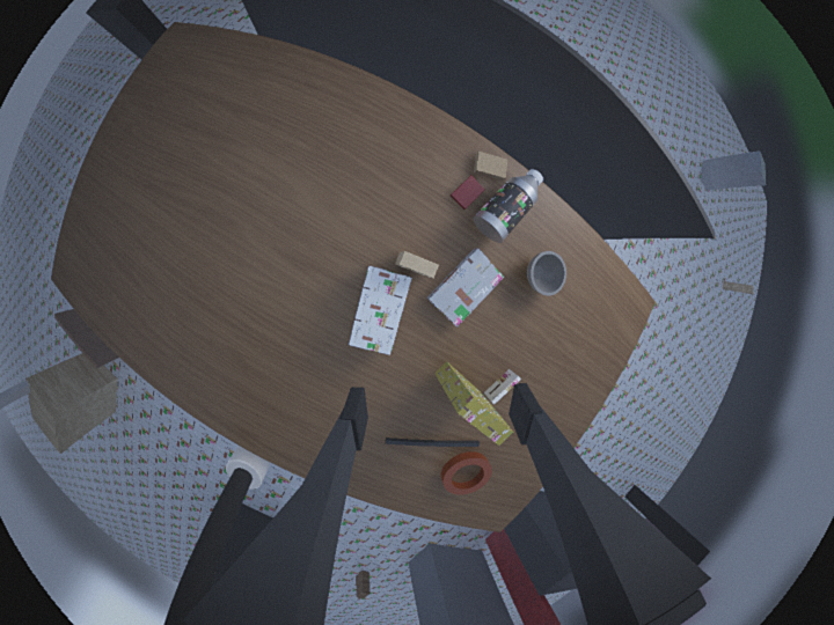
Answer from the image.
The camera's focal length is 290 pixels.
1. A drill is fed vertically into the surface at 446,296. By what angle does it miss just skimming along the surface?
90°
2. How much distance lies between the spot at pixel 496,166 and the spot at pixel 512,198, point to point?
3 inches
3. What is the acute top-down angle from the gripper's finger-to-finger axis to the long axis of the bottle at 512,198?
47°
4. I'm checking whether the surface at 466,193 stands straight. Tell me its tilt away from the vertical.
90°
